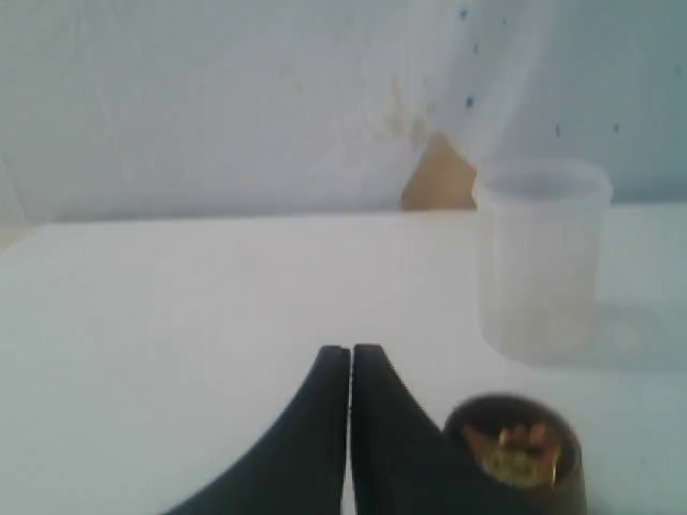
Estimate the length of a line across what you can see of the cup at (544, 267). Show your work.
Real size ≈ 16.4 cm
Opposite edges: (541, 160), (548, 357)
Apparent size = √((548 − 541)² + (357 − 160)²) = 197 px
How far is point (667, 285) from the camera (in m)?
0.516
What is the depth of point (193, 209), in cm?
83.6
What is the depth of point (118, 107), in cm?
78.2
